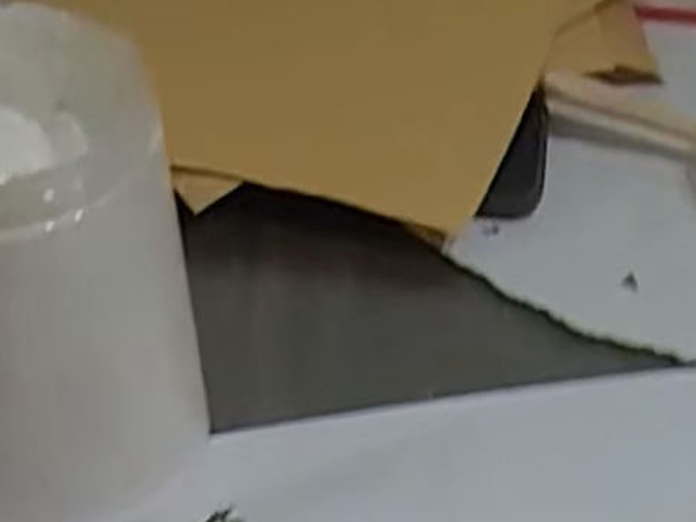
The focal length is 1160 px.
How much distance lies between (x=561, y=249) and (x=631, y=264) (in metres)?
0.033

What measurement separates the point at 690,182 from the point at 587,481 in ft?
0.617

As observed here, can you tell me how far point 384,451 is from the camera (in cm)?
38.3

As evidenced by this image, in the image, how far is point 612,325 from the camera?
44.4 centimetres

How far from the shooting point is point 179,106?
1.063 meters

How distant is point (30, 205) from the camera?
0.283 metres

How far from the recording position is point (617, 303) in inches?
17.74

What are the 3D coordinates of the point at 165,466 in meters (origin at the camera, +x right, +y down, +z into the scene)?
(-0.059, 0.068, 0.387)

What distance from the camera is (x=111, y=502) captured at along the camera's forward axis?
0.380 metres

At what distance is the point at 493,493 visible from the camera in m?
0.367

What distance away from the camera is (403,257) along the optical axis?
46.9 cm

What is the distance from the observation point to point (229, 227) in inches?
19.24

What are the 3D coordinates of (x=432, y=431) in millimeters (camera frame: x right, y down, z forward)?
(29, 58, 389)

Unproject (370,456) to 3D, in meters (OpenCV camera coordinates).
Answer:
(0.008, 0.065, 0.382)

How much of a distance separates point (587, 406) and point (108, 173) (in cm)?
17.8
